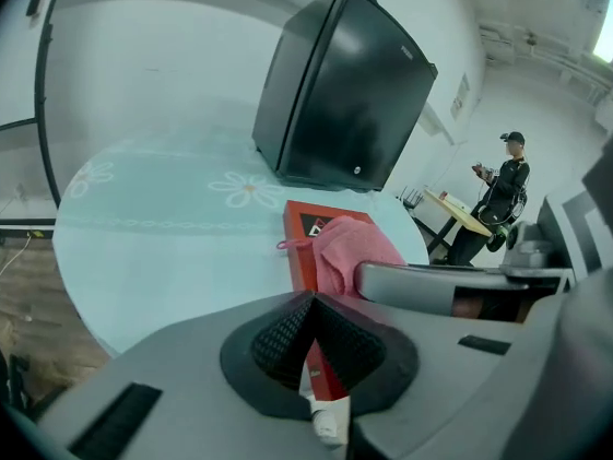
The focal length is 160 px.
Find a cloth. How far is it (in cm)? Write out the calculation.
Position in the image: (345, 243)
Opposite edges: (317, 272), (377, 227)
Size in pixels = sqrt((377 - 317)^2 + (272 - 227)^2) = 75 px
Actual size ≈ 6.7 cm
Distance = focal length * actual size / size in pixels = 160 * 6.7 / 75 = 14.3 cm
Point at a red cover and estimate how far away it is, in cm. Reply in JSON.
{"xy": [305, 220], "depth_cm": 23.6}
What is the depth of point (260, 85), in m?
0.689
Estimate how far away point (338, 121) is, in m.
0.340
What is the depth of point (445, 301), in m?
0.061
